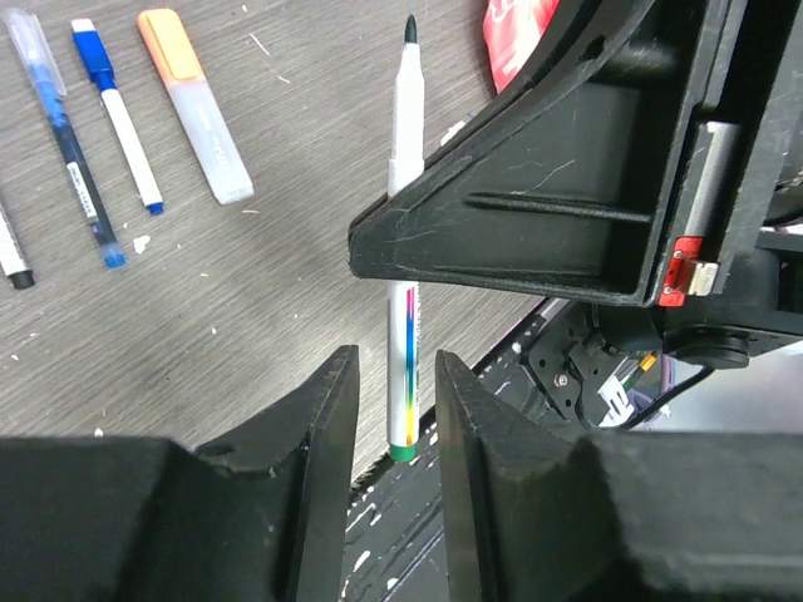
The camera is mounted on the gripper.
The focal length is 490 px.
Q1. If a depth cutoff kept only the closer of the pen at (x=23, y=25) and the green cap at (x=399, y=452), would the pen at (x=23, y=25) be kept?
A1. No

Q2. Would the horizontal pixel coordinate of the centre be larger than that of the pen at (x=23, y=25)?
A2. Yes

Q3. In 'the green cap at (x=399, y=452) is ___ the camera than the pen at (x=23, y=25)', which phrase, farther from or closer to, would make the sentence right?
A3. Closer to

Q4. Someone named the side of the pen at (x=23, y=25) that the green cap at (x=399, y=452) is on and got it wrong. Which side did they name, right or left?
A4. Left

